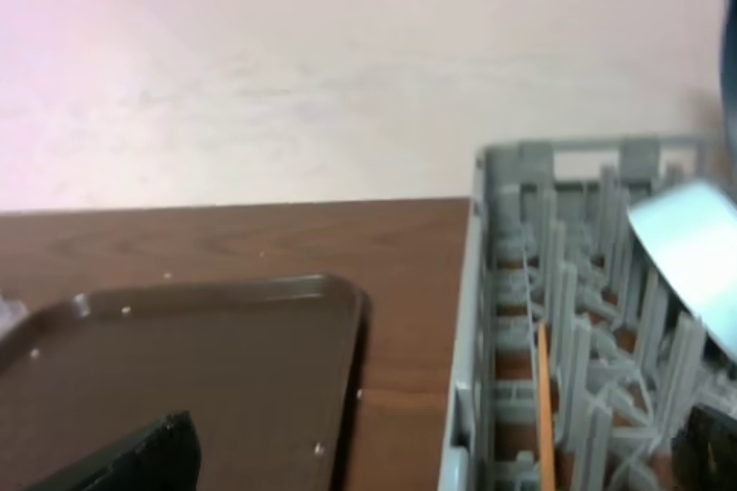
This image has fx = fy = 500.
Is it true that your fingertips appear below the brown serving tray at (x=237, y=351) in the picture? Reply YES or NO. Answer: YES
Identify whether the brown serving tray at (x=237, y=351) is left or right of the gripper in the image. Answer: Left
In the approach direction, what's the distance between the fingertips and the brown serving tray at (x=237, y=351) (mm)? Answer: About 258 millimetres
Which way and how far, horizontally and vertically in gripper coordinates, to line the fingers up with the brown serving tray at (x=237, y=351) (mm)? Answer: Left by 155 millimetres, then down by 150 millimetres
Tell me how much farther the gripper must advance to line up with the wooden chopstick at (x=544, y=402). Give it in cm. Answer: About 16.2 centimetres
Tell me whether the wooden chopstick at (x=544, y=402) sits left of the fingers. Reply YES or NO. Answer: NO
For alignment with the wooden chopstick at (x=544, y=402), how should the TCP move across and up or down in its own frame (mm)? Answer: Right by 66 millimetres, then down by 120 millimetres
